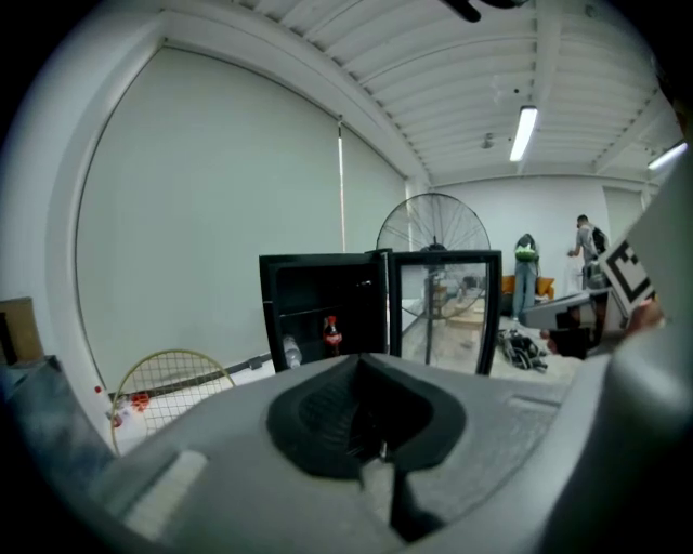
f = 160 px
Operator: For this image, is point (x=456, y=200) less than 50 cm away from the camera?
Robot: no
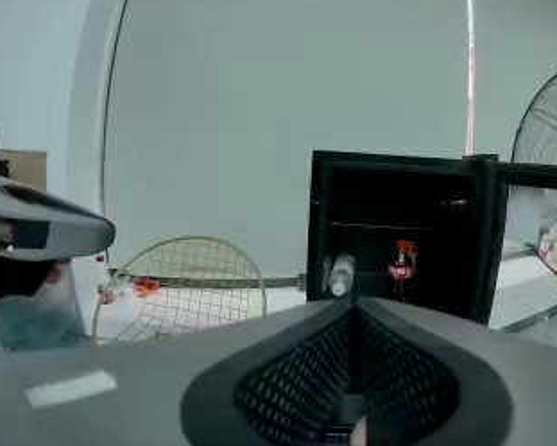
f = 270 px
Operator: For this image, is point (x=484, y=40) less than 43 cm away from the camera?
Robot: no
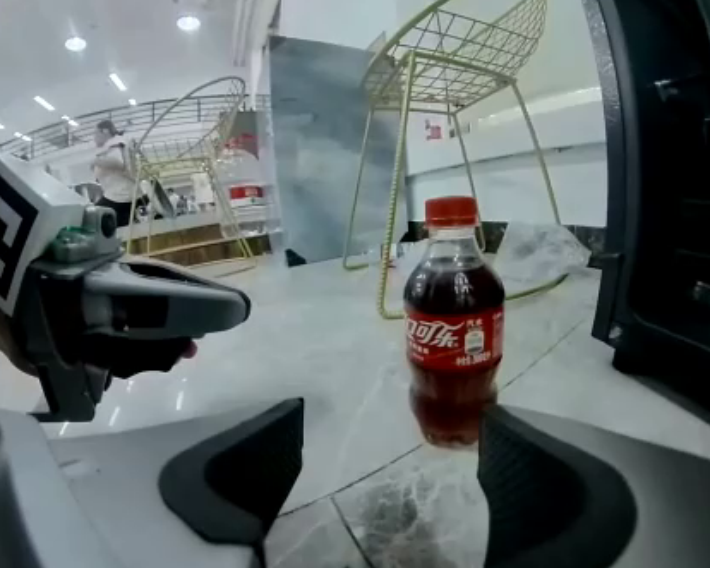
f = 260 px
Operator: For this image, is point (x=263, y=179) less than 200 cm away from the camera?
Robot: yes
